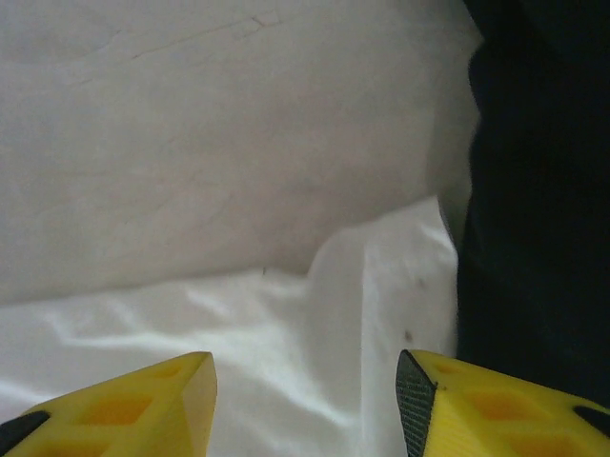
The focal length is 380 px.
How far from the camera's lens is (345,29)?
127mm

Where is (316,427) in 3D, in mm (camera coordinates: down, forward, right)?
(76, 142, 6)

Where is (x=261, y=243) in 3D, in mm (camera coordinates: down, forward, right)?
(5, 139, -14)

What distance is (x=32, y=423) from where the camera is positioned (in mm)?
61

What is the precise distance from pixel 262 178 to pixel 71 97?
0.274ft

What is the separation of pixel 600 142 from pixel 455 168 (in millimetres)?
45

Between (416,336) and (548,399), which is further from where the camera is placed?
(416,336)

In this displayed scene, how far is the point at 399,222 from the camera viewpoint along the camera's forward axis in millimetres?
130

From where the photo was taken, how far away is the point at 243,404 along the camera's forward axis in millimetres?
146

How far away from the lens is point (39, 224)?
0.153 m

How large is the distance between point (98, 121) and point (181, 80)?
3.7 cm

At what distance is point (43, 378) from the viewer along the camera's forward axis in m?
0.159

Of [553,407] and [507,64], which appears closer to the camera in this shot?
[553,407]

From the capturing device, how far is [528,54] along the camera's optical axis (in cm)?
9.5

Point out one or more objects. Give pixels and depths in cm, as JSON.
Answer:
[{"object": "black t-shirt", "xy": [535, 190], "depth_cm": 9.5}]

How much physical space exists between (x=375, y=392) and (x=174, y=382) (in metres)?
0.087

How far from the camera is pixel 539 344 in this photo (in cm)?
9.7

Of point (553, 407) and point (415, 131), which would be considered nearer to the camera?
point (553, 407)
